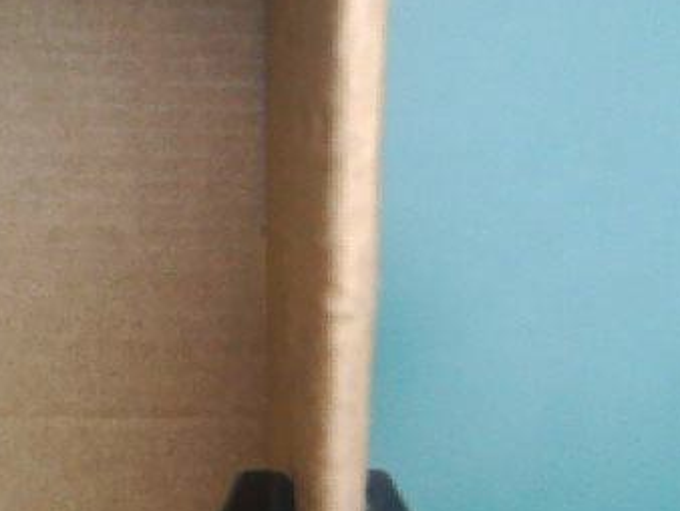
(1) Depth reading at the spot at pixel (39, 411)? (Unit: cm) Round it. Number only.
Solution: 17
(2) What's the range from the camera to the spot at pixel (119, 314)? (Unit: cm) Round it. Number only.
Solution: 17
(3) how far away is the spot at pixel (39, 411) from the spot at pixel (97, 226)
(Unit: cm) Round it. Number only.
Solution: 3
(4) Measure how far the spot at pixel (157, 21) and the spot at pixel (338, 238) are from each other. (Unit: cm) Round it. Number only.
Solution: 9
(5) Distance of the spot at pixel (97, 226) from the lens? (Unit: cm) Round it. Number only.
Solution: 17
